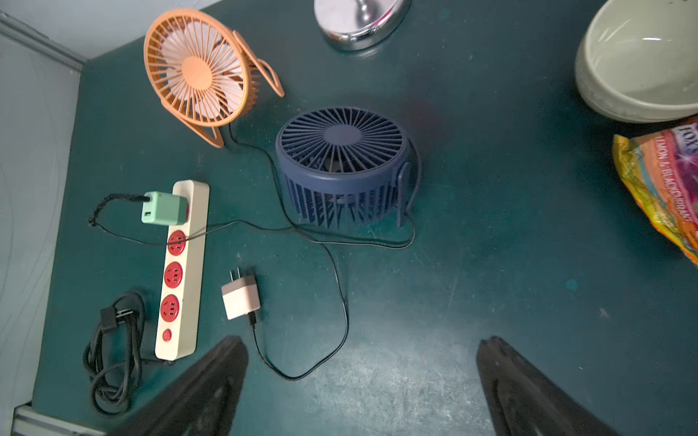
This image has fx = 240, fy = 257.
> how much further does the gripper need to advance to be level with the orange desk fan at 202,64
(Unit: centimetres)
30.4 cm.
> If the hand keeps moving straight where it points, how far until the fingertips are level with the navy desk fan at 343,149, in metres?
0.165 m.
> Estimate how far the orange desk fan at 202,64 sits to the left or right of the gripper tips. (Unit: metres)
Left: 0.208 m.
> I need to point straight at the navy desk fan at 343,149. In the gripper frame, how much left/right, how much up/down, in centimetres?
Left: 1.5 cm, up: 3.6 cm.
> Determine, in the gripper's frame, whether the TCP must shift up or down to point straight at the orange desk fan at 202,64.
Up.
